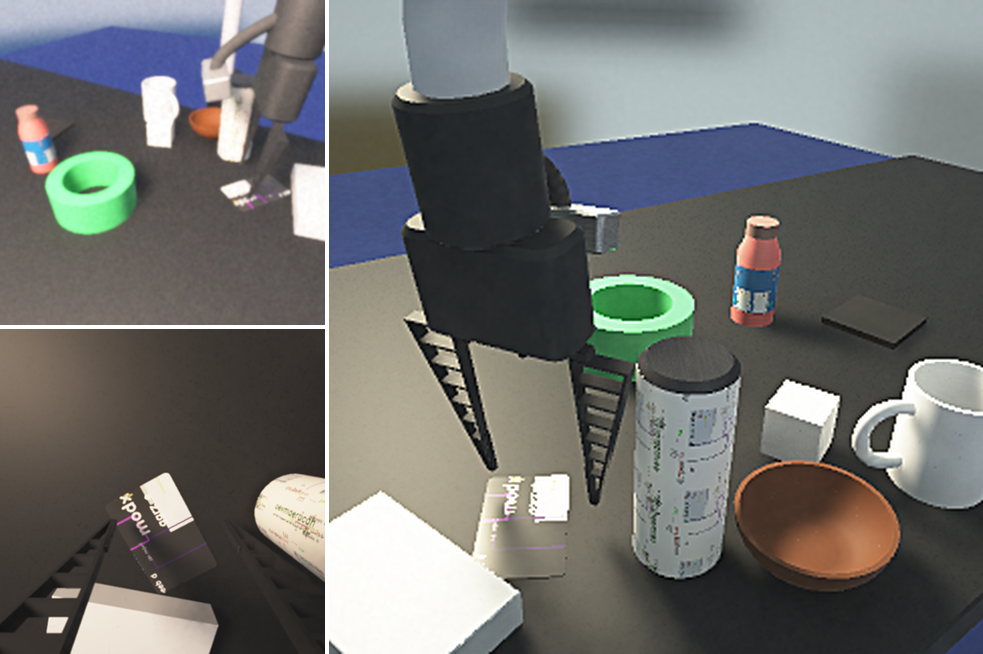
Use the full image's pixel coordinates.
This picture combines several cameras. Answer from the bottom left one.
The direct distance between the box at column 139, row 622 and the point at column 289, row 340 works out to 0.219m.
Straight-line distance, the point at column 69, row 332 to the point at column 200, row 537: 0.166m.
Given the point at column 239, row 627 and the box at column 139, row 622, the farther one from the lens is the point at column 239, row 627.
